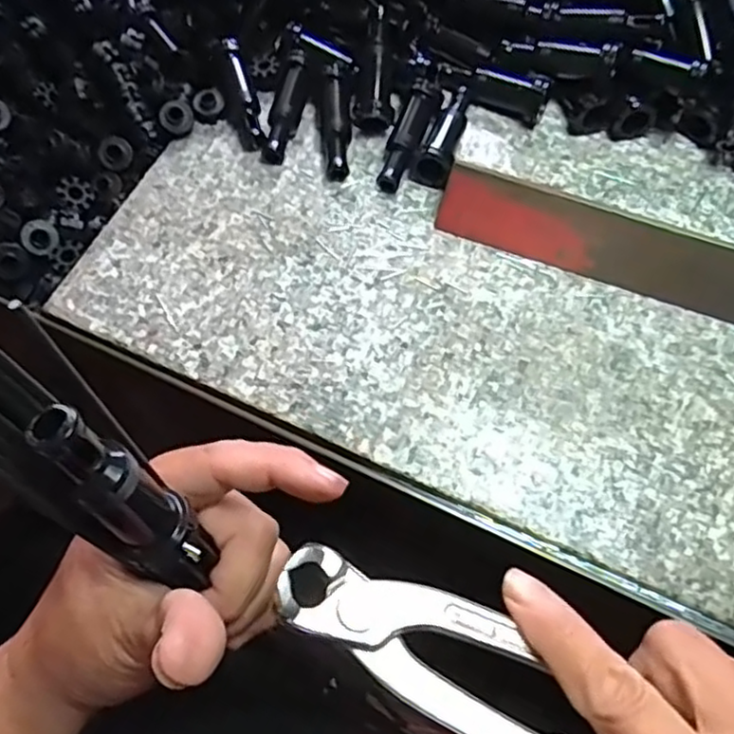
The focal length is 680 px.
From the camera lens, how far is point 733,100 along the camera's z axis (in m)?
0.38

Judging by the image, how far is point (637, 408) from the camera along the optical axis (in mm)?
333

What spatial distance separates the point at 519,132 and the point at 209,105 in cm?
18.4

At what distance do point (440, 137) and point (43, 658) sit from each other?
0.31 m

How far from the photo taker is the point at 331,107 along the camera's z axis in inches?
15.37

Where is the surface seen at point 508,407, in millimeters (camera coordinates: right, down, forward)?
(69, 20, 332)

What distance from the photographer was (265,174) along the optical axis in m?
0.39

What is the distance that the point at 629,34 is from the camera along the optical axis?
1.253 feet

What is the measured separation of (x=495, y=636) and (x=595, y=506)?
123 millimetres

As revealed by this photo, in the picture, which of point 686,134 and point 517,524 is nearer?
point 517,524

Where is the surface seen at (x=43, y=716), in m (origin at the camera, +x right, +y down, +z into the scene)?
(-0.112, 0.121, 0.237)

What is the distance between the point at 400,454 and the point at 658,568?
0.405 ft

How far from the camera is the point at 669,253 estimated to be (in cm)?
35.4

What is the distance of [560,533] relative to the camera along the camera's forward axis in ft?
1.00

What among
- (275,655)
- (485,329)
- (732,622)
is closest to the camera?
(732,622)

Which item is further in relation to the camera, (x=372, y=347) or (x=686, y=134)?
(x=686, y=134)

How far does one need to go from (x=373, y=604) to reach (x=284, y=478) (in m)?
0.05

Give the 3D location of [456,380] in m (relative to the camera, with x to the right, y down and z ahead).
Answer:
(0.044, 0.007, 0.337)

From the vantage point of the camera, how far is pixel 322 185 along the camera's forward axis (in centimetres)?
38.7

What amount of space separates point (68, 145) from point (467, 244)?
226 millimetres

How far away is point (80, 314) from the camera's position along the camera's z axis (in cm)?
34.9

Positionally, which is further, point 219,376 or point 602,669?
point 219,376

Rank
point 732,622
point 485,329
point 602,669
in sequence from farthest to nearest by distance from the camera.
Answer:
point 485,329 → point 732,622 → point 602,669
